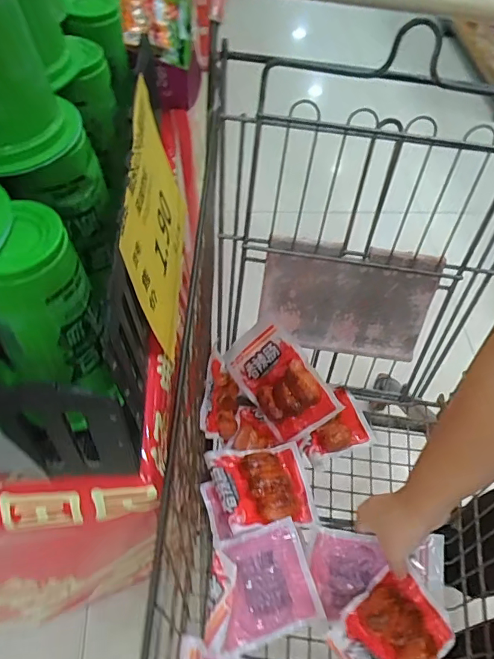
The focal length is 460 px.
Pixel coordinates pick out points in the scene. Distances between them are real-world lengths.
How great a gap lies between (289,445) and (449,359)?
0.868 feet

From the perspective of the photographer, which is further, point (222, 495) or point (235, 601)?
point (222, 495)

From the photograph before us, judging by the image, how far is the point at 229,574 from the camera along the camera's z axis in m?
0.518

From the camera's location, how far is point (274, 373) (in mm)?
644

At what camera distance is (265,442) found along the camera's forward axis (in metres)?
0.634

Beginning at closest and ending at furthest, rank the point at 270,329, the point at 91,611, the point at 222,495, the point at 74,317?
the point at 74,317
the point at 222,495
the point at 270,329
the point at 91,611

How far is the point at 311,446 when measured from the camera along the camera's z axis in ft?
2.128

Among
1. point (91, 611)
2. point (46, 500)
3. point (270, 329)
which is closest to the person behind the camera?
point (46, 500)

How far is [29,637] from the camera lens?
93.6cm

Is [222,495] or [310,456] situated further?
[310,456]

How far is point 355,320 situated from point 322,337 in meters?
0.051

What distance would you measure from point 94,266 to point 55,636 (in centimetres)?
95.4

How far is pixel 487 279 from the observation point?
23.07 inches

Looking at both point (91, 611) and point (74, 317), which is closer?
point (74, 317)

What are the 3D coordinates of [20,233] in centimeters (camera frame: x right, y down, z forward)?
(-11.2, -4.8, 22.7)

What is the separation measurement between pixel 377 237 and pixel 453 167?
0.112 m

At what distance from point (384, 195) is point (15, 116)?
413 millimetres

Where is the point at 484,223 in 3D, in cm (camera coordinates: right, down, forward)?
(27.9, -12.4, 53.9)

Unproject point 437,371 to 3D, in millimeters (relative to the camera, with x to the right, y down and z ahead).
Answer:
(284, 63, 684)

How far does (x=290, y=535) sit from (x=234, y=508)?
74 mm

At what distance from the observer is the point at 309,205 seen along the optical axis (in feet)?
1.810

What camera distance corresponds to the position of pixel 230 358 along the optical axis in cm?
67.8

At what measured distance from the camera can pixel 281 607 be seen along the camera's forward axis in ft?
1.685
